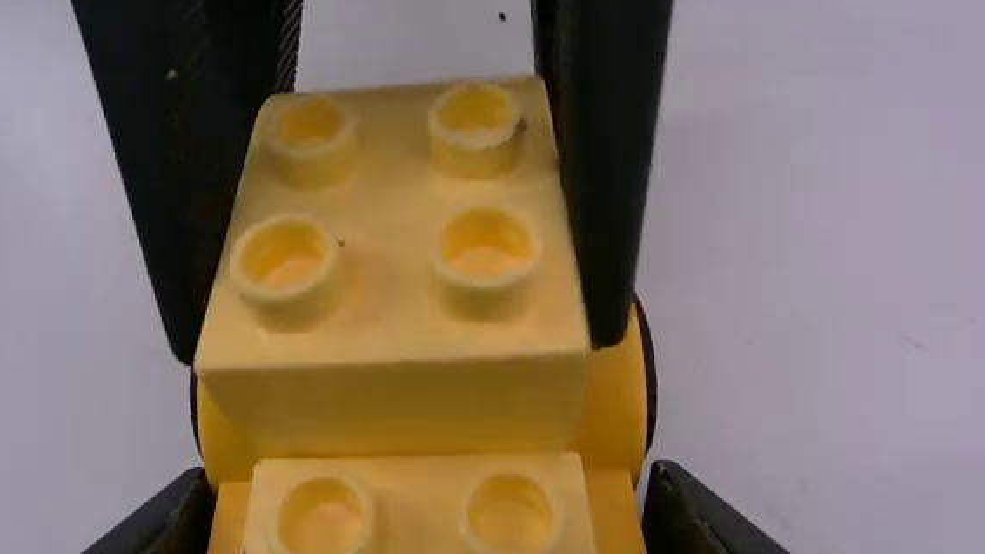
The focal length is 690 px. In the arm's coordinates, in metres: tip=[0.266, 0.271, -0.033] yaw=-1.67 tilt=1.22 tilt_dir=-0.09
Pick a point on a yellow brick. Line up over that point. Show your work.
Yellow brick: pixel (395, 215)
Going straight down, the gripper lands at: (435, 505)
Offset right in the image ≈ -0.002 m
Offset up in the image ≈ 0.008 m
Image right, in the arm's axes = (cos(yaw), sin(yaw)) = (cos(-1.67), sin(-1.67)) = (-0.099, -0.995)
Image up, in the arm's axes = (-sin(yaw), cos(yaw)) = (0.995, -0.099)
Move = offset right * image right + offset up * image up = -0.002 * (-0.099, -0.995) + 0.008 * (0.995, -0.099) = (0.008, 0.001) m
Goal = tip + move = (0.266, 0.271) + (0.008, 0.001) = (0.274, 0.272) m
Length of the move = sqrt(0.008^2 + 0.001^2) = 0.008 m
Lined up before moving (within 0.02 m)? 0.008 < 0.02, so yes
